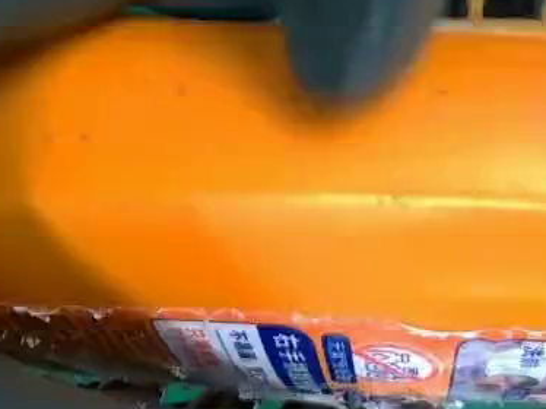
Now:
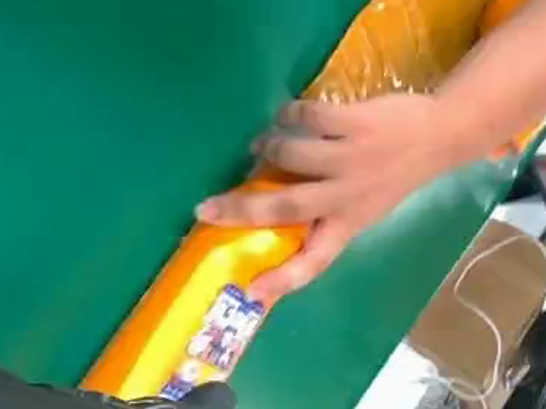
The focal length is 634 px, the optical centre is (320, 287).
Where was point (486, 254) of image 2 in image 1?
out of view
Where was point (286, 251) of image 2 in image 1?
out of view
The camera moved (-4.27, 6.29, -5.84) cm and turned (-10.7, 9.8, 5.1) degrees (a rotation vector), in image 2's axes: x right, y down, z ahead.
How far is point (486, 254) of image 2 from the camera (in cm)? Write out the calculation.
In image 1: out of view, so can't triangulate
Estimated depth: about 86.3 cm
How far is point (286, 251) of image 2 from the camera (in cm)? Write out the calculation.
In image 1: out of view, so can't triangulate
Estimated depth: about 43.1 cm
